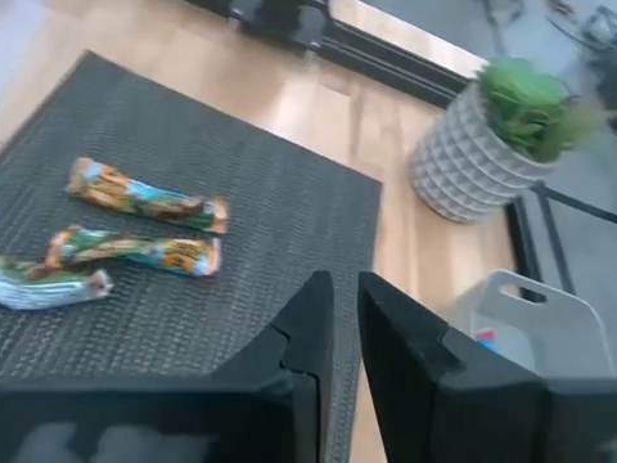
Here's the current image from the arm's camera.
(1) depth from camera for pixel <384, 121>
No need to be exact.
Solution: roughly 57 centimeters
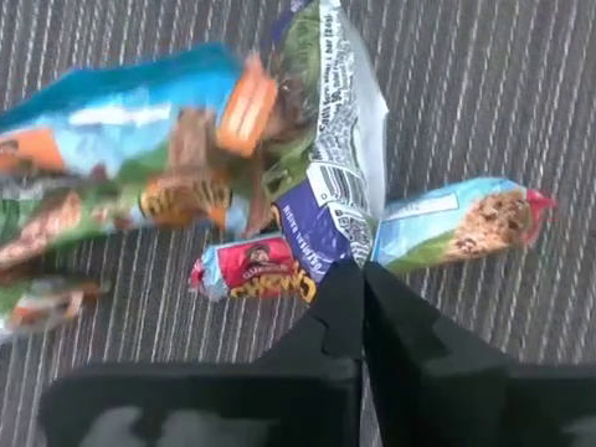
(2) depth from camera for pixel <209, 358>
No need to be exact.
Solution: roughly 18 centimeters
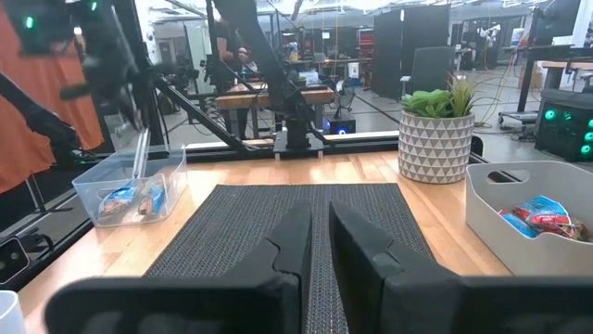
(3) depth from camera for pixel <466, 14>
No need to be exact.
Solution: roughly 402 centimeters
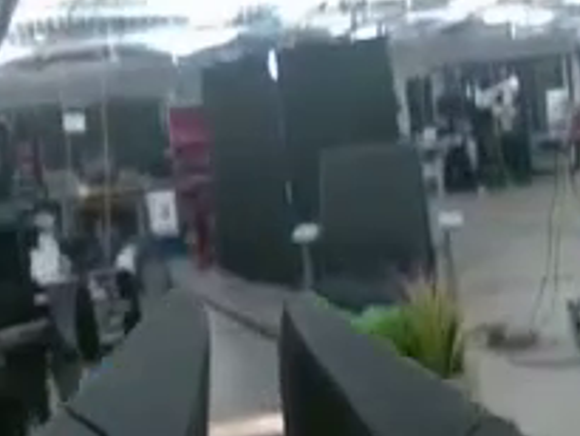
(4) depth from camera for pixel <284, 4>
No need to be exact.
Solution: roughly 519 centimeters
